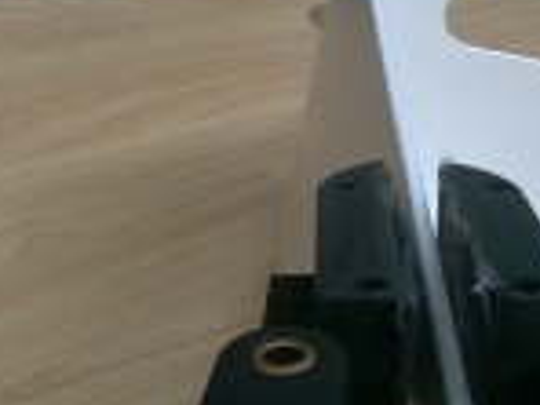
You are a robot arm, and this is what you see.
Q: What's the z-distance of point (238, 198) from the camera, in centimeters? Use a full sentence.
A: Point (238, 198) is at a depth of 33 centimeters.
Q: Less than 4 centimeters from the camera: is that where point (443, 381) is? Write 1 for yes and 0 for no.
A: 0
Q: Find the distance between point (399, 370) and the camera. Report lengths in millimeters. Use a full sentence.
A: From where the picture was taken, point (399, 370) is about 80 millimeters away.
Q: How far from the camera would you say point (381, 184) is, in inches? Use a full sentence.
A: The estimated depth of point (381, 184) from the camera is 4 inches.
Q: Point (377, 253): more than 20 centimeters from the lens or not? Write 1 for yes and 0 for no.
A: 0
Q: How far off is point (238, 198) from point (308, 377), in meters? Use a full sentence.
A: Measured point to point, point (308, 377) and point (238, 198) are 0.26 meters apart.
